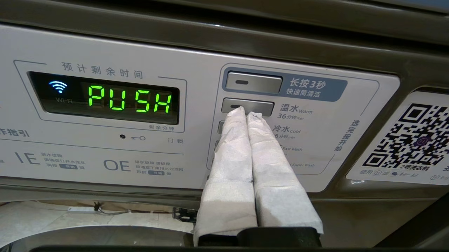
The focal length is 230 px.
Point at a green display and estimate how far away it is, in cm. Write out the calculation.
Location: (129, 99)
Endpoints: (35, 91), (178, 107)
Apparent size = √((178 − 35)² + (107 − 91)²) = 144 px
Physical size ≈ 7.1 cm
Distance from the camera = focal length × physical size ÷ apparent size = 230 × 7.1 ÷ 144 = 11.3 cm
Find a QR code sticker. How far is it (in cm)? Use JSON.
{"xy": [414, 138], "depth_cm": 15.6}
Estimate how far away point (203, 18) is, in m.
0.097
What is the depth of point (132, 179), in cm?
15.8
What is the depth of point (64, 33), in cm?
9.7
